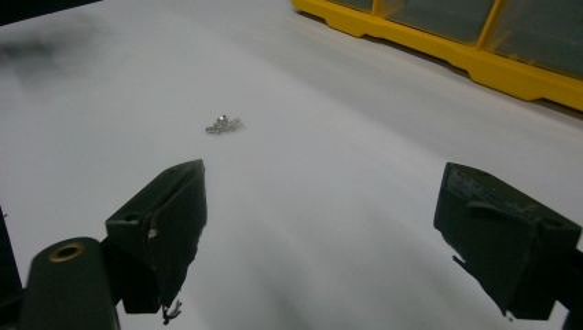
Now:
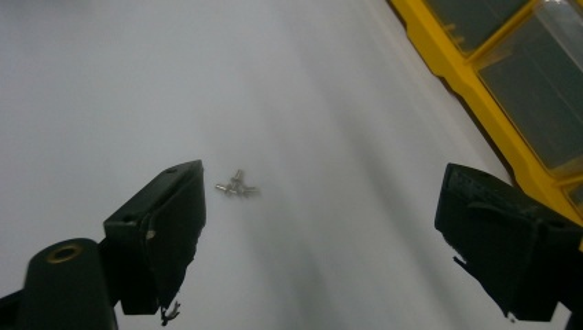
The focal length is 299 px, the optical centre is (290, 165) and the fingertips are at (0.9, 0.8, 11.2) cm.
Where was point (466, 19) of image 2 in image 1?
out of view
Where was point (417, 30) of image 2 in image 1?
[333, 16]
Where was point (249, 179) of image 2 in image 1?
[232, 115]
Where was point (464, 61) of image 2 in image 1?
[370, 15]
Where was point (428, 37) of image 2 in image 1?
[341, 15]
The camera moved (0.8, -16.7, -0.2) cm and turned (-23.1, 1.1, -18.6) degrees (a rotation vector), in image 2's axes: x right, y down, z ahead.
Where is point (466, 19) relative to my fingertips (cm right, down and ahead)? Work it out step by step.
Match in image 1: out of view, so can't triangulate
Depth by eye ~ 25.0 cm
Right of the camera ~ 14.9 cm
Down from the camera ~ -12.3 cm
From the fingertips = (right, down, depth) - fingertips = (14.9, -12.3, 25.0) - (0.9, 0.8, 11.2) = (14.0, -13.1, 13.8) cm
If I closed now, would that point be between the fingertips? no
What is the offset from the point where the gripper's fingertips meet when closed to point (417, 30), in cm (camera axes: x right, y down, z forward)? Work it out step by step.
Match in image 1: (333, 16)
Lens distortion: small
Corrected for the turn = (333, 16) rotated by (23.1, -1.1, 18.6) degrees = (426, -148)
Parallax in y = -148 - 30 = -178 px
Pixels from centre = -148 - 165 = -313 px
Depth = (focal length * move down - pixels from centre * move ahead) / parallax = (299 * (-16.7) - (-313) * (-0.2)) / (-178) = (-4993.3 - 62.6) / (-178) = -5055.9 / (-178) = 28.4 cm
Right of the camera ~ 12.2 cm
Down from the camera ~ -12.9 cm
From the fingertips = (right, down, depth) - fingertips = (12.2, -12.9, 28.4) - (0.9, 0.8, 11.2) = (11.3, -13.7, 17.2) cm
If I closed now, would that point be between the fingertips? no
